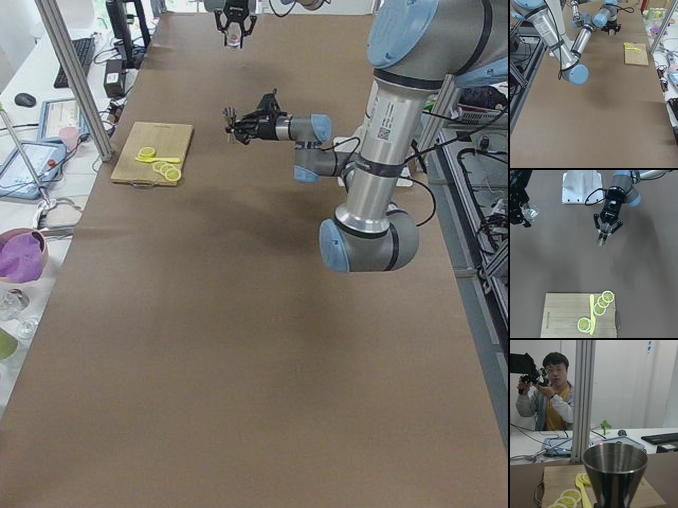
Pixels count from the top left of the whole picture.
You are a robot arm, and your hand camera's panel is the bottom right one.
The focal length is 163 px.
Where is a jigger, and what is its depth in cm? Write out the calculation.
Pixel: (615, 474)
Endpoints: (588, 475), (643, 475)
Size in pixels = 643 - 588 = 55 px
True size ≈ 4.5 cm
Distance = focal length × true size / size in pixels = 163 × 4.5 / 55 = 13.3 cm
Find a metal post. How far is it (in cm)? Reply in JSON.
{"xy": [582, 399], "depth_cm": 58.1}
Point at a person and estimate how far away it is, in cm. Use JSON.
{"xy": [554, 399], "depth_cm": 116.8}
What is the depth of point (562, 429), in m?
1.373
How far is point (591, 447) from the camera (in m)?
0.164
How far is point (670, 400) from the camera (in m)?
2.280
